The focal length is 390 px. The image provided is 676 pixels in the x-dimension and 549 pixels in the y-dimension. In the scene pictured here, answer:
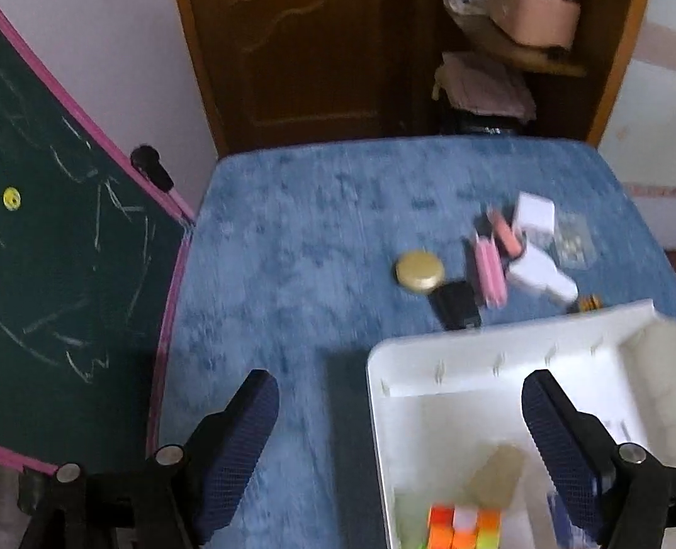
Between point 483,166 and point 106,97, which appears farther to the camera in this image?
point 106,97

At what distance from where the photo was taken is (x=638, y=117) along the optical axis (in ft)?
2.331

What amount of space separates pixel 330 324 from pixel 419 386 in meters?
0.112

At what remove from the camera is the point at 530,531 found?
0.825 feet

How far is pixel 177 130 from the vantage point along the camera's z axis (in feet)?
3.909

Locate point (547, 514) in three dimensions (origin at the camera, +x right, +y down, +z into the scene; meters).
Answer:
(0.176, 0.216, 0.257)

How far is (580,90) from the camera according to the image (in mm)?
753

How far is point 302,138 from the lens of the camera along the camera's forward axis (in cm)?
154.1

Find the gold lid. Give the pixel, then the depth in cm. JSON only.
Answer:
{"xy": [419, 270], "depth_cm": 41.4}

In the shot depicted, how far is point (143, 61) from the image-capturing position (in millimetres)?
905

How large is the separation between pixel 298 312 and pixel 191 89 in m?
1.230

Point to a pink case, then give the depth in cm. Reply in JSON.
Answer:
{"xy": [490, 272], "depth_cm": 39.2}

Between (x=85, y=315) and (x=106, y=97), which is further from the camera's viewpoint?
(x=106, y=97)

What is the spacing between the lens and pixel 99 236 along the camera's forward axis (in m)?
0.494

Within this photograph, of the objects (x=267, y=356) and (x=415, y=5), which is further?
(x=415, y=5)

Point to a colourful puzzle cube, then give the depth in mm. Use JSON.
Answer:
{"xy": [463, 541], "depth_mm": 218}

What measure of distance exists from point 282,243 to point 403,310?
6.79 inches

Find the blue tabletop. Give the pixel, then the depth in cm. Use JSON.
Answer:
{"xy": [282, 231], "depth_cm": 48.4}

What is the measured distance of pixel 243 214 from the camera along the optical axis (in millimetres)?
512

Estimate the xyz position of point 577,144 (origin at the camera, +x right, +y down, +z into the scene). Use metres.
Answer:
(0.408, -0.231, 0.551)

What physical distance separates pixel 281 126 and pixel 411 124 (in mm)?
529

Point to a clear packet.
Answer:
[573,238]
